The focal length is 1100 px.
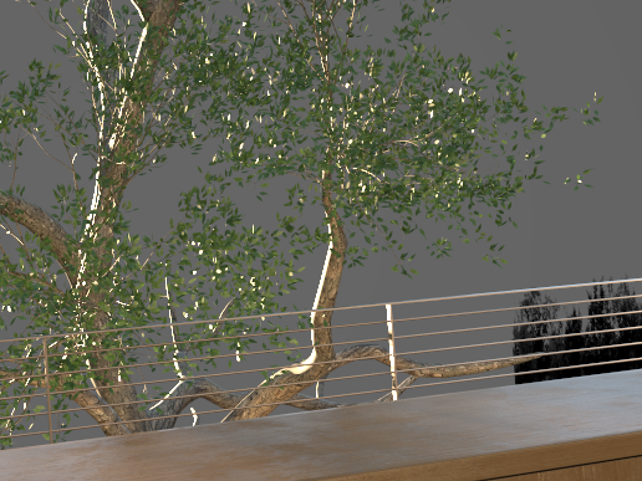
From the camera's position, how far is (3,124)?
26.3 feet

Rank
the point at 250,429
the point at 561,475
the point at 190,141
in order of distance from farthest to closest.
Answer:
1. the point at 190,141
2. the point at 250,429
3. the point at 561,475

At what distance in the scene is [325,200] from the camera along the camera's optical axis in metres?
10.0

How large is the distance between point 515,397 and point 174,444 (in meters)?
0.37

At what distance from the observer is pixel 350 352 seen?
12.4 m

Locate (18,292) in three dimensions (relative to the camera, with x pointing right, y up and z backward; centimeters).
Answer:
(-191, -33, -691)

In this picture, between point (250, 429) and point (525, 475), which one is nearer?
point (525, 475)

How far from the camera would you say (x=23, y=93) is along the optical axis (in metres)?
8.48

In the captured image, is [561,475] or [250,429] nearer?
[561,475]

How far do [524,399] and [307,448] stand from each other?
0.29 m

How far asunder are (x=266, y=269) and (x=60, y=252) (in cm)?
512

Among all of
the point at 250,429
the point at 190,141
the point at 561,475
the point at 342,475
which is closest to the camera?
the point at 342,475

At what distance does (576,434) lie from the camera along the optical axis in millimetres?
967

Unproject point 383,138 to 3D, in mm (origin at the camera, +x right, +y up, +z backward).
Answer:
(507, 825, -8853)

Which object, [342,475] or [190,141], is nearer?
[342,475]

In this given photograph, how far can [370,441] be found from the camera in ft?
3.27

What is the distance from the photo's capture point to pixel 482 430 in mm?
1013

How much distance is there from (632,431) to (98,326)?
12.4m

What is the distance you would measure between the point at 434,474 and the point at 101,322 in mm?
12476

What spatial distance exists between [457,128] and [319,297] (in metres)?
3.74

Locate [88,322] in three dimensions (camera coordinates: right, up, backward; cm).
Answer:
(-167, -59, -793)

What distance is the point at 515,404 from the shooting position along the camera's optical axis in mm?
1137

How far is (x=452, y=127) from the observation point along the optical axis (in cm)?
786
